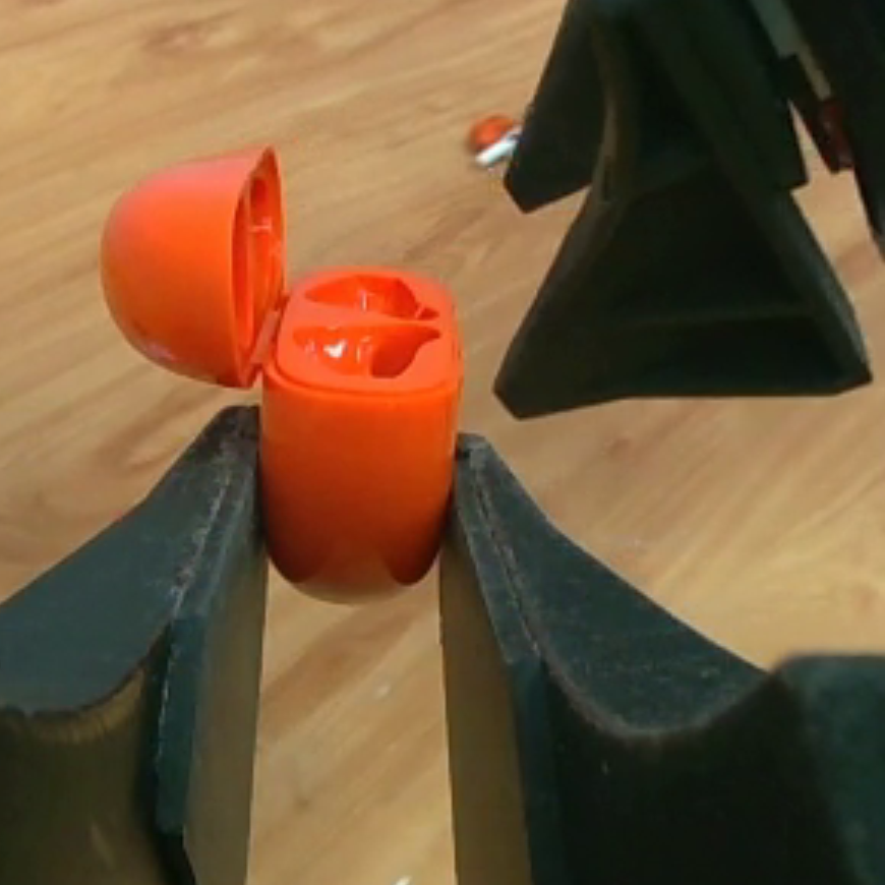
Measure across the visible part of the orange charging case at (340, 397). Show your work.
True size ≈ 4.7 cm
Endpoints: (187, 163), (438, 546)
Size in pixels = sqrt((438 - 187)^2 + (546 - 163)^2) = 458 px
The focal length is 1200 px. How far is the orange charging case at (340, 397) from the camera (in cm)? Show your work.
Distance = focal length * true size / size in pixels = 1200 * 4.7 / 458 = 12.3 cm
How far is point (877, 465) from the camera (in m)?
0.425
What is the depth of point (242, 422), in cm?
14.4
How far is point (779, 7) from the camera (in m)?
0.195
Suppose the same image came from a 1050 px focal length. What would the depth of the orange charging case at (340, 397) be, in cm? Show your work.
Distance = focal length * true size / size in pixels = 1050 * 4.7 / 458 = 10.8 cm
